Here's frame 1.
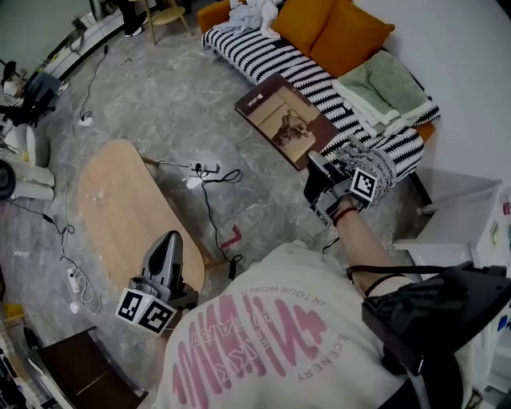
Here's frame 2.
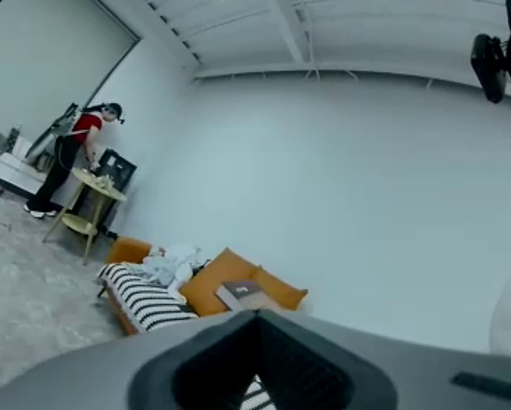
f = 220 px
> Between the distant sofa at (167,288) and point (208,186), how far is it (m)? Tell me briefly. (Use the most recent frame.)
Roughly 1.11 m in a straight line.
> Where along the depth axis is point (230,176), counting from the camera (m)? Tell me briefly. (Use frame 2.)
The camera is 2.09 m from point (230,176).
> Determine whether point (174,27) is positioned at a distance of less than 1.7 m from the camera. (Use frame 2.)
no
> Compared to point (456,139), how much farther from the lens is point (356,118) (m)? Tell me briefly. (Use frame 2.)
Something like 0.48 m.
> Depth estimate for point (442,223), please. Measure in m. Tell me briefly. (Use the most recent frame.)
Close to 1.06 m.
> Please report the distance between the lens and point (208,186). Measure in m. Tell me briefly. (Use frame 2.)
Around 2.19 m.
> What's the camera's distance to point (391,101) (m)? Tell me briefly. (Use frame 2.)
It's about 1.54 m away.
